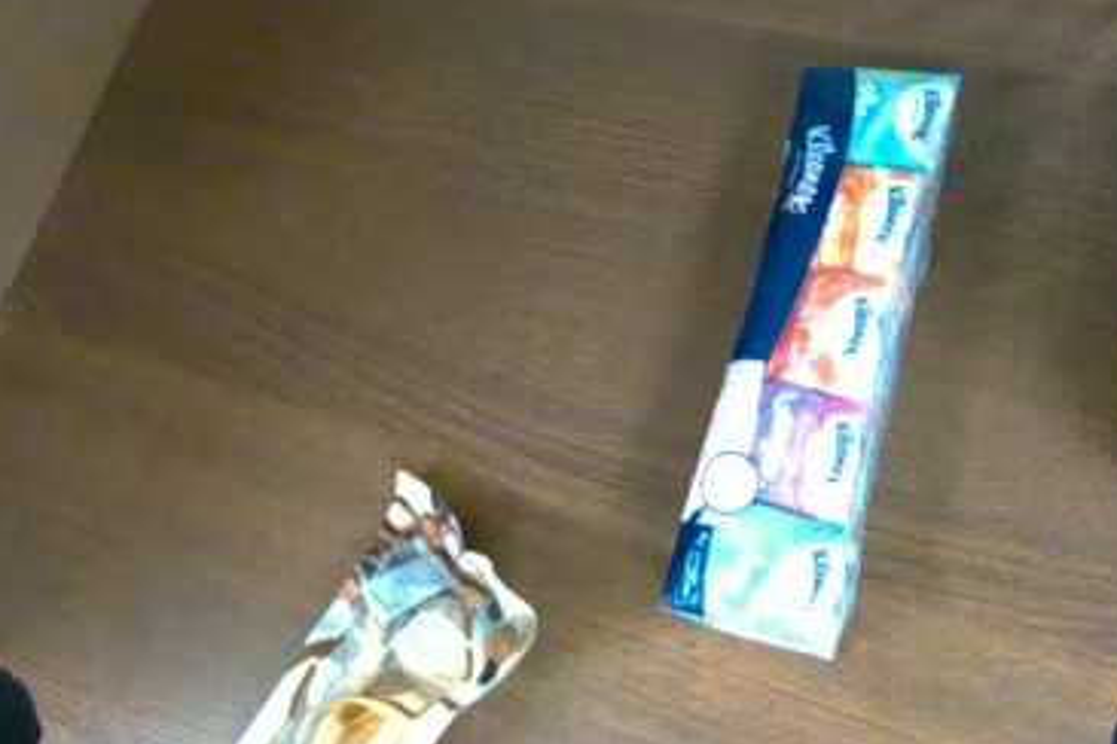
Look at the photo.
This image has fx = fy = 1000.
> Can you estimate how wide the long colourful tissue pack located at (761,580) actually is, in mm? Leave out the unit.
70
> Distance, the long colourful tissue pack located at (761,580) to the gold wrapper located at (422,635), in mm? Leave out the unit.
155
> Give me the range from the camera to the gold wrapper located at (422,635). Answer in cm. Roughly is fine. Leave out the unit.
44
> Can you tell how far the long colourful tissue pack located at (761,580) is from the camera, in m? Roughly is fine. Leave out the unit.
0.41
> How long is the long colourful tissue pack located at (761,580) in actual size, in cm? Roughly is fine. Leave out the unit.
27
